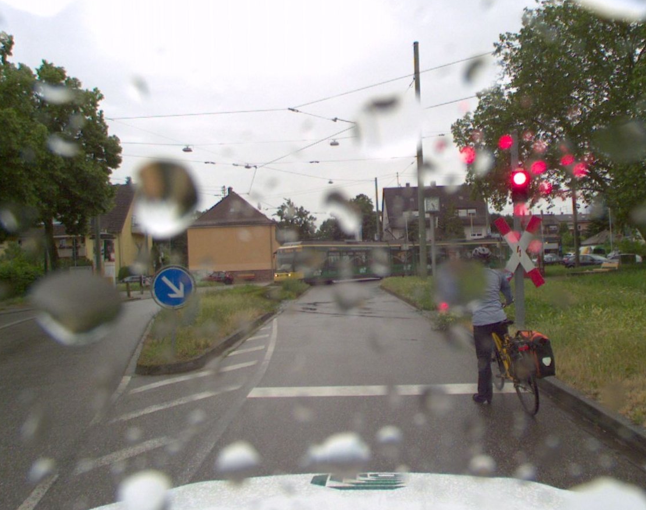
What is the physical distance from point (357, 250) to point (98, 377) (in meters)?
38.4

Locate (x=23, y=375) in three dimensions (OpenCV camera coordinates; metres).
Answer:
(-4.56, 1.82, 8.90)

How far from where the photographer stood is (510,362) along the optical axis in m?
5.57

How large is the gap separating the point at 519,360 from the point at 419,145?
21.5 m

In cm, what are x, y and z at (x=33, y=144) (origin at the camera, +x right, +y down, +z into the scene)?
(-1135, -428, 2293)

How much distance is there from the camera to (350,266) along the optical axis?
4533cm

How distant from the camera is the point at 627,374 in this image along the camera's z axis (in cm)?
626

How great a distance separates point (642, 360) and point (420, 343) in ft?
13.9

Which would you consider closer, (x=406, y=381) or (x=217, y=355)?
(x=406, y=381)

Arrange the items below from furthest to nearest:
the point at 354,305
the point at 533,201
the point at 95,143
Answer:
the point at 533,201 > the point at 95,143 > the point at 354,305

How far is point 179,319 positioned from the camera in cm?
1297

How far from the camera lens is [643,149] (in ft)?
89.4

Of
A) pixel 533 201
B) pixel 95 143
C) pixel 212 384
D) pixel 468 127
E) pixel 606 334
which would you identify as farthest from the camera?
pixel 533 201

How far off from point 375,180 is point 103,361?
63.0 meters

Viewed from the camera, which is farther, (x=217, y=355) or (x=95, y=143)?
(x=95, y=143)

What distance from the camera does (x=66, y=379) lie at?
8.38 meters

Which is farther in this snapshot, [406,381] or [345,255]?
[345,255]

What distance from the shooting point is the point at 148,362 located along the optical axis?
344 inches

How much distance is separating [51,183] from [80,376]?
71.8 feet

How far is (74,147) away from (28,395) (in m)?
25.8

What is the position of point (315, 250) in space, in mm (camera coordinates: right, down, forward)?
(-455, -343, 42341)

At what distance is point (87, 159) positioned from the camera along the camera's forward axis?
30.0 m

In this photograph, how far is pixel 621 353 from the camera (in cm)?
682
